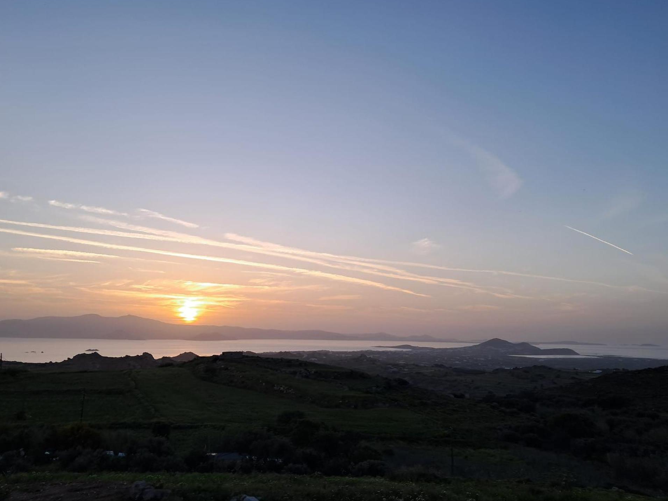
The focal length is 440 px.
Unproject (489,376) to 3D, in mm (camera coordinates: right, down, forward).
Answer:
(27240, 22041, 77671)

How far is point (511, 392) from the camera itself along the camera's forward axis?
6006 cm

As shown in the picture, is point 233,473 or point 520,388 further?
point 520,388

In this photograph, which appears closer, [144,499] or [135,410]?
[144,499]

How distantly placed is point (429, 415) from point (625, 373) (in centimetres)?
3594

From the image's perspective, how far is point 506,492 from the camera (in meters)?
14.6

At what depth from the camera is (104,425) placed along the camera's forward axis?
24.0 metres

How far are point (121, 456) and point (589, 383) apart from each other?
54.3 m

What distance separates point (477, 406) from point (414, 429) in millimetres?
14481

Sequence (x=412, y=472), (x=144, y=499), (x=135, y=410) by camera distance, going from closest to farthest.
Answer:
(x=144, y=499) → (x=412, y=472) → (x=135, y=410)

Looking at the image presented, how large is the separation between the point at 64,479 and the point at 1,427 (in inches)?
349

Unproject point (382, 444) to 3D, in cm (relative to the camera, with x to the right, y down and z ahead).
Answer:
(259, 1036, 2362)

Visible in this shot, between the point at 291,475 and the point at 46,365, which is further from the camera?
the point at 46,365

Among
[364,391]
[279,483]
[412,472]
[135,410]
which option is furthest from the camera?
[364,391]

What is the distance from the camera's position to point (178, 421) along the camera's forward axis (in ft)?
83.0

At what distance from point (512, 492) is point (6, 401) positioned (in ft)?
100

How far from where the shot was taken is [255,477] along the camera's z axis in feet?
49.6

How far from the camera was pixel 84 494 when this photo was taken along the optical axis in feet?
40.2

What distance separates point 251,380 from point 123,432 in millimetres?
21862

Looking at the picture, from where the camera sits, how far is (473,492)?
1428 cm

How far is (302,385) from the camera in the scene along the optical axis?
4121 centimetres

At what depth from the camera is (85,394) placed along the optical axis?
32195 millimetres

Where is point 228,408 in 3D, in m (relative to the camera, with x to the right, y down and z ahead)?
(-7.21, 10.82, 30.22)
